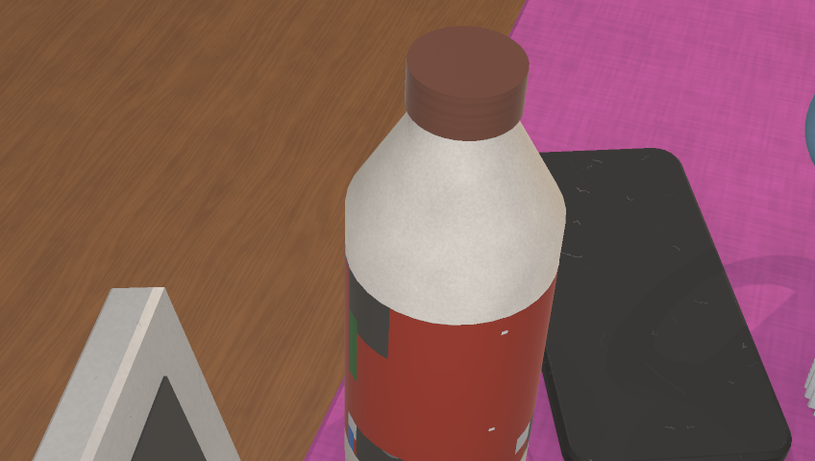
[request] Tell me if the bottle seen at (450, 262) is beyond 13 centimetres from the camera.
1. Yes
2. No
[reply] 1
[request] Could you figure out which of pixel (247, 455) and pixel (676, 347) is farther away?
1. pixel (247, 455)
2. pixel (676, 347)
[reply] 1
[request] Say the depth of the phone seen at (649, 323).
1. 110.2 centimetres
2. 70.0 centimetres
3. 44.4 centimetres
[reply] 3
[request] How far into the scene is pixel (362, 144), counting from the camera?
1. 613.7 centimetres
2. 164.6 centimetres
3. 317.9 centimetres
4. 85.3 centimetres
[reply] 2
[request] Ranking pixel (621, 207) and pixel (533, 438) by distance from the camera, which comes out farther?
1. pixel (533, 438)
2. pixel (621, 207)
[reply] 2
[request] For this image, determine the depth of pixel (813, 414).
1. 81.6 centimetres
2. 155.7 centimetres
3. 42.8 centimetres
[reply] 3
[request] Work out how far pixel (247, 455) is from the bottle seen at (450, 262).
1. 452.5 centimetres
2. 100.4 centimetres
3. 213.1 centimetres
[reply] 2
